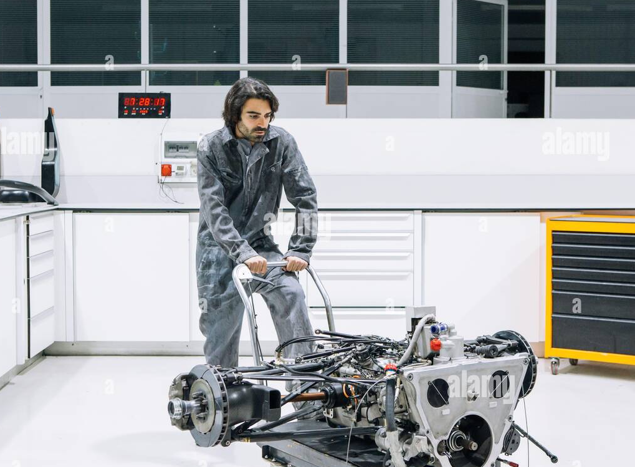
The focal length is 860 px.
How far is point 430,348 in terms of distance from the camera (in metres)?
2.09

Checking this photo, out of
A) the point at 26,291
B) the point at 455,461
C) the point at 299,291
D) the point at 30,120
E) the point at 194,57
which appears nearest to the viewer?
the point at 455,461

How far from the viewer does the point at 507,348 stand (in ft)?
7.47

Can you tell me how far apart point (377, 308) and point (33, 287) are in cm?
173

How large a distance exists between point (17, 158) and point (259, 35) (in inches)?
149

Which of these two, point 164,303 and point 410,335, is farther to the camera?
point 164,303

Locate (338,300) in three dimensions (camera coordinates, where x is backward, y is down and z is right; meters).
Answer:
(-4.50, 0.35, 0.11)

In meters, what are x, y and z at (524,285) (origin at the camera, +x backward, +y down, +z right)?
(-4.50, 0.27, 1.07)

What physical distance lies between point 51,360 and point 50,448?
162cm

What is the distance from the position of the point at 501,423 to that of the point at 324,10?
6518mm

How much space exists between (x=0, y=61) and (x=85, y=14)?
0.93 m

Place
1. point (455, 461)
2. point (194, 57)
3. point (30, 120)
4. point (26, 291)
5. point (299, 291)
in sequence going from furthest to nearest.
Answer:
point (194, 57), point (30, 120), point (26, 291), point (299, 291), point (455, 461)

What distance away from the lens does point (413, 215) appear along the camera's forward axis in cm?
447

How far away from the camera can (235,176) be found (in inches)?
104

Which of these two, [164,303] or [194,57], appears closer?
[164,303]

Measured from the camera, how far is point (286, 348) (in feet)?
8.22

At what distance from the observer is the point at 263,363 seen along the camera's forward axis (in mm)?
2275

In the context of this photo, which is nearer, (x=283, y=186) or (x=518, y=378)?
(x=518, y=378)

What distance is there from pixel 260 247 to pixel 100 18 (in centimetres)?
608

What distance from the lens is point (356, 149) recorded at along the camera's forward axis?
475 centimetres

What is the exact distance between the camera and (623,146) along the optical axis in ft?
15.6

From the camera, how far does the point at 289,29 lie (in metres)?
8.14

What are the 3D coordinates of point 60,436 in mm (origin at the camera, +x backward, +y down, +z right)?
(-3135, 746, -948)
